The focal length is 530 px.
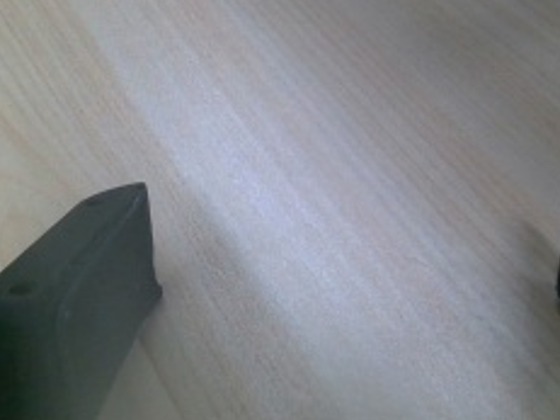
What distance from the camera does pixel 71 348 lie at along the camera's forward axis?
0.064m

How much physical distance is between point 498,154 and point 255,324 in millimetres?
64

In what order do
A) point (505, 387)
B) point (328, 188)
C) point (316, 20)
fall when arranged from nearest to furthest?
point (505, 387) < point (328, 188) < point (316, 20)

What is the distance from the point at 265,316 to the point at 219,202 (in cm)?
2.7

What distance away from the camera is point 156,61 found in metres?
0.132

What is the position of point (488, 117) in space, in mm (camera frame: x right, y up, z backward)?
(48, 21, -118)

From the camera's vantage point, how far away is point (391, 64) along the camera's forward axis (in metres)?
0.127

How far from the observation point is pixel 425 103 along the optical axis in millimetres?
121

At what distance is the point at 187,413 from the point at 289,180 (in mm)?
50

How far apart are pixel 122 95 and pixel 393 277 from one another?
77 millimetres

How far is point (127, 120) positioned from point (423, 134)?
0.069 metres

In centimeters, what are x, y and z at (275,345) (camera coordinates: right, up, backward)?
(-0.1, -2.5, -9.9)

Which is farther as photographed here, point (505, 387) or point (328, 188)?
point (328, 188)

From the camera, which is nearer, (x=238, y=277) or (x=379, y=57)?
(x=238, y=277)

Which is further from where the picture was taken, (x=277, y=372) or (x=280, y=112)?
(x=280, y=112)

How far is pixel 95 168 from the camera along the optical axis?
0.390 ft

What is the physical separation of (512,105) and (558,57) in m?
0.020

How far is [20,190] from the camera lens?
0.118 m

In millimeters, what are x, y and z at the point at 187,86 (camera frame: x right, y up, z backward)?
(-22, 30, -128)

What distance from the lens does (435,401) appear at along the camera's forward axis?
9.3cm

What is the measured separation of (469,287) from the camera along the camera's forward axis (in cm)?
10.1

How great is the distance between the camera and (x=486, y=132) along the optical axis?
0.382 feet

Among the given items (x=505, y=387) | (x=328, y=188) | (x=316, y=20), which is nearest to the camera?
(x=505, y=387)
